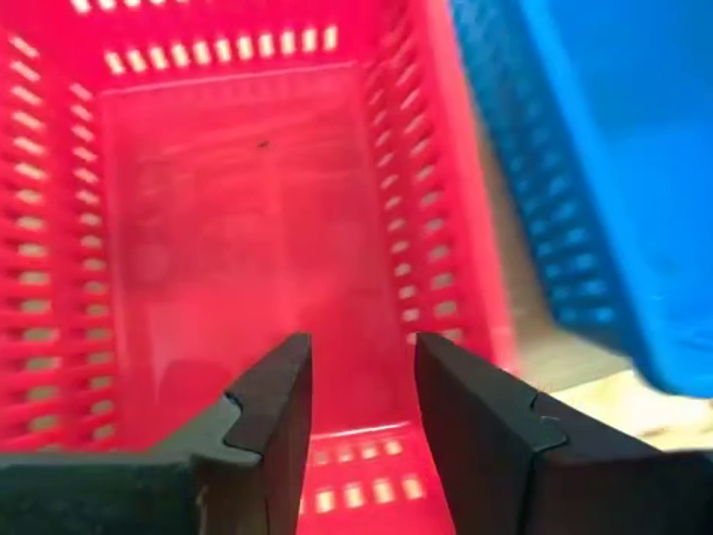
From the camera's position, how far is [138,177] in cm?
15.8

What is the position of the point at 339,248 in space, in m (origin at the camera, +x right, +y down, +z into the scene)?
(-0.006, -0.006, 0.162)

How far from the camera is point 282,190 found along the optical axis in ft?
0.535

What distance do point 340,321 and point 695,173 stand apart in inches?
5.30

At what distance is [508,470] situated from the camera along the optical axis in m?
0.067

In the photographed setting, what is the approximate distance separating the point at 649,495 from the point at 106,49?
6.74 inches

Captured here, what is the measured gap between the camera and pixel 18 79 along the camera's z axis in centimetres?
11.8

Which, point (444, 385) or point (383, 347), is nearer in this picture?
point (444, 385)

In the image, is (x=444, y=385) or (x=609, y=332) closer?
(x=444, y=385)

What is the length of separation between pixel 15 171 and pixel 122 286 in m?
0.050

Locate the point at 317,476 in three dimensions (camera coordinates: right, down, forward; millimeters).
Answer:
(-12, 61, 139)

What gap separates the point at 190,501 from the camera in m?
0.034

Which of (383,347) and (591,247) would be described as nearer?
(591,247)

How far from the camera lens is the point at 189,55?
0.155 meters

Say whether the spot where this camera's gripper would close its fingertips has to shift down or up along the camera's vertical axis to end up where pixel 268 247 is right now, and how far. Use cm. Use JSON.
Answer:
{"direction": "up", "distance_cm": 2.7}

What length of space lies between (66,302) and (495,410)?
4.53 inches

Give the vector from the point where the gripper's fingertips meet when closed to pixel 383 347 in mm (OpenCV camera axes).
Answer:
(5, 6, 48)

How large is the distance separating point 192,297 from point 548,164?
113 millimetres

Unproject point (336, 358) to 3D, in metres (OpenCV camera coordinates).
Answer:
(-0.007, 0.030, 0.156)

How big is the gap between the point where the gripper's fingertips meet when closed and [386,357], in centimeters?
4.9

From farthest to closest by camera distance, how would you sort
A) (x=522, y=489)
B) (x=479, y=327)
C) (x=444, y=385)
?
(x=479, y=327) > (x=444, y=385) > (x=522, y=489)

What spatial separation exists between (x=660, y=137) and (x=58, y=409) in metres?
0.209

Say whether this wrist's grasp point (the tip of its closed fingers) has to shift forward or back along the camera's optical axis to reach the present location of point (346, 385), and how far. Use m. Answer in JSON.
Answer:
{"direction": "forward", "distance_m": 0.046}

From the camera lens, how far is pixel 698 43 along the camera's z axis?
17.9 centimetres

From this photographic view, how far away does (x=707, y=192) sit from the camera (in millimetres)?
174

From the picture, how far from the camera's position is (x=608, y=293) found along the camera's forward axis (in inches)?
4.57

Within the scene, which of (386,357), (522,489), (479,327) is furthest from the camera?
(386,357)
